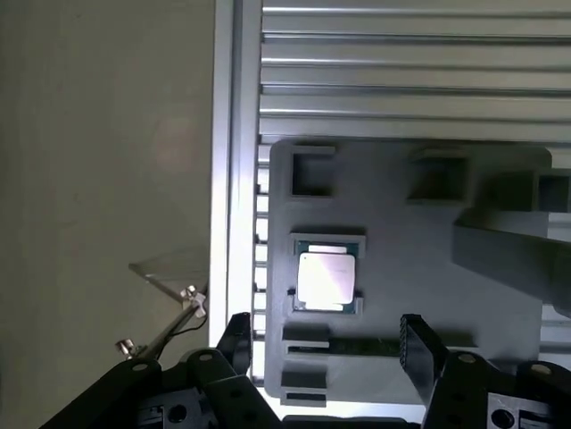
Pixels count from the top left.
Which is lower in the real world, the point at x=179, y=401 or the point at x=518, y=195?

It's the point at x=518, y=195.

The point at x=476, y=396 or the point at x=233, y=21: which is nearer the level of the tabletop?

The point at x=233, y=21 is lower.

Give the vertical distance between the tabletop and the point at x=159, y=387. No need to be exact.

Its height is 19 cm.

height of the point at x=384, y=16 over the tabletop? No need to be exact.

It's 0 cm up.

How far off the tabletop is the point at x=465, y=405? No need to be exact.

It's 20 cm up.

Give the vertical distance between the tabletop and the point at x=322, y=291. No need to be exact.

Its height is 2 cm.

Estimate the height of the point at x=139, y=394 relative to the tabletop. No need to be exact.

Its height is 19 cm.

